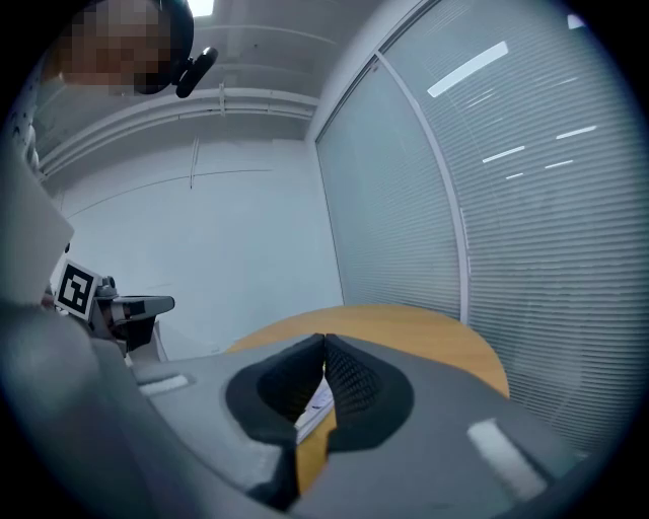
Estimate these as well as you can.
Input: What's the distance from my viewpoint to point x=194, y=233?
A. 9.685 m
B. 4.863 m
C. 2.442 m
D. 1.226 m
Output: D
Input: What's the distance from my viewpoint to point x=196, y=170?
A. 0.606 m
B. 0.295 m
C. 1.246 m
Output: C
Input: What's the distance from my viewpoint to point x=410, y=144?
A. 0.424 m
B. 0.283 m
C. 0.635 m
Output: C
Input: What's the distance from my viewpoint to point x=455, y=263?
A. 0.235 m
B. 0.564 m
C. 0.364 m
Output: B
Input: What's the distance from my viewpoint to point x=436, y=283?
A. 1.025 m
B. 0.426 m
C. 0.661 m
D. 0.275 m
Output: C
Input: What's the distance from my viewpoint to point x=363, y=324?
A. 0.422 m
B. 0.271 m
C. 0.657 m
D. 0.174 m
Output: C
